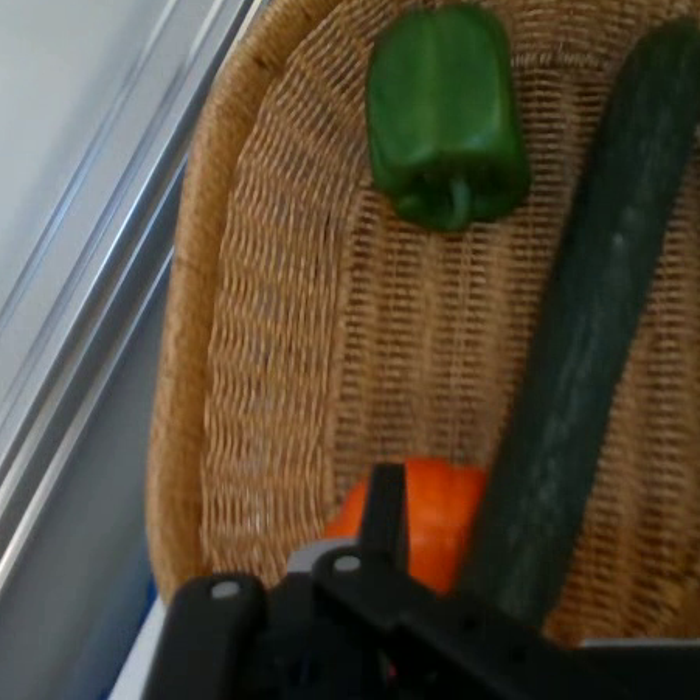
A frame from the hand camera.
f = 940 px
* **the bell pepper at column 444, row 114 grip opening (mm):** 61
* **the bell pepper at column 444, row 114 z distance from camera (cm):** 37.3
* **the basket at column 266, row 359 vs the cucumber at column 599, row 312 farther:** basket
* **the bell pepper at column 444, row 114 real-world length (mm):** 93
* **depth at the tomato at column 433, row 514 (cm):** 34.1
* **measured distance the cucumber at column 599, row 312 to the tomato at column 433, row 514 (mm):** 96
